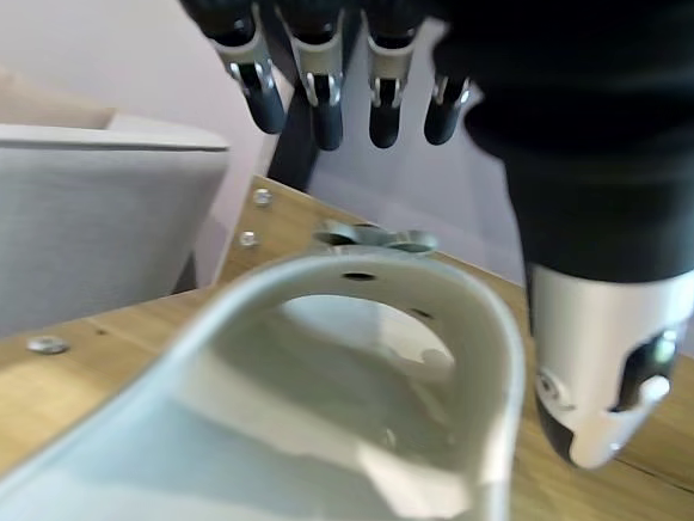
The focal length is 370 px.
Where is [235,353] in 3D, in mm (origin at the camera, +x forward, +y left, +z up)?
(170, 51, -43)

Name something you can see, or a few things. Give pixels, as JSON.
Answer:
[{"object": "strap", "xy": [373, 313]}]

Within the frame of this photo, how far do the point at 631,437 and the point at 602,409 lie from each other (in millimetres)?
353

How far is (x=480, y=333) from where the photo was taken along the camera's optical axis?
0.155 m

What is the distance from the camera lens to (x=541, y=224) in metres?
0.074

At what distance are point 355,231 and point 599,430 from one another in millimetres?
107

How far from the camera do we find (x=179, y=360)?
142 mm

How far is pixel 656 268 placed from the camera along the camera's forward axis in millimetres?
68

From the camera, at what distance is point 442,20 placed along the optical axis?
0.062 m

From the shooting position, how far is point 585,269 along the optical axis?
0.244 feet

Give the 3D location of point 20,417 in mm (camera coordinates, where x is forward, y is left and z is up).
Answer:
(147, 128, -62)

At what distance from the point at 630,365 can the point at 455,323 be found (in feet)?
0.257

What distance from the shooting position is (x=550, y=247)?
0.077m

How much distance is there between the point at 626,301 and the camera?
0.074 metres

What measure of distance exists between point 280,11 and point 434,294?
0.114 meters

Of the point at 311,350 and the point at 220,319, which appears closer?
the point at 220,319

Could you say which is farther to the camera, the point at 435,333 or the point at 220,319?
the point at 435,333
